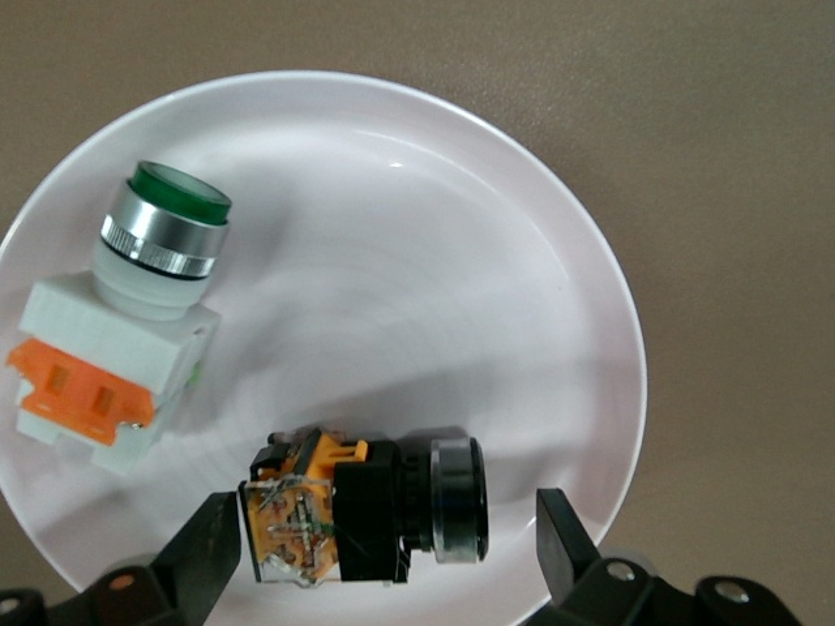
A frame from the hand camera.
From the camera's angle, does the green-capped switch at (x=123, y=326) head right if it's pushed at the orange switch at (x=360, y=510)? Yes.
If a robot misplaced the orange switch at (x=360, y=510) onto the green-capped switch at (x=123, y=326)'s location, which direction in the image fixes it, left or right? Right.
